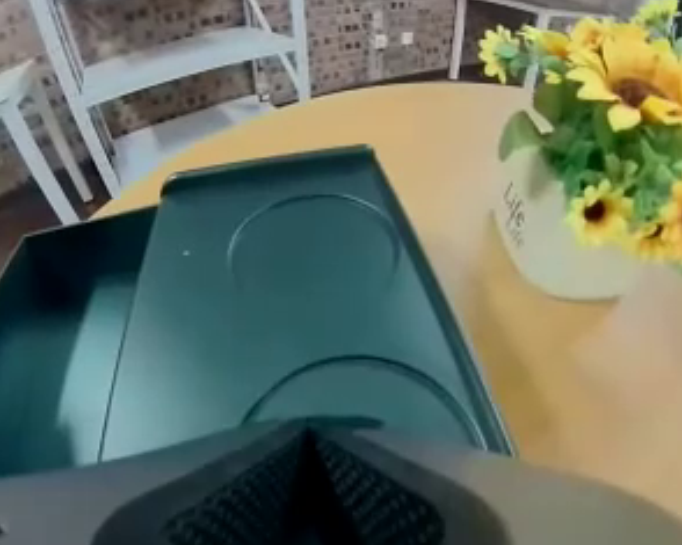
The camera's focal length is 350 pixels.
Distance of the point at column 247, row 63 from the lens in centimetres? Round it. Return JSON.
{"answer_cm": 177}
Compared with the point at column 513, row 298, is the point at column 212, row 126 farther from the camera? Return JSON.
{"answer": true}
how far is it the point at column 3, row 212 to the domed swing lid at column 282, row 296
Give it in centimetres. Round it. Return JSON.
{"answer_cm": null}
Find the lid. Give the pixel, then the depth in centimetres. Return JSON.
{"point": [284, 274], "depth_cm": 15}
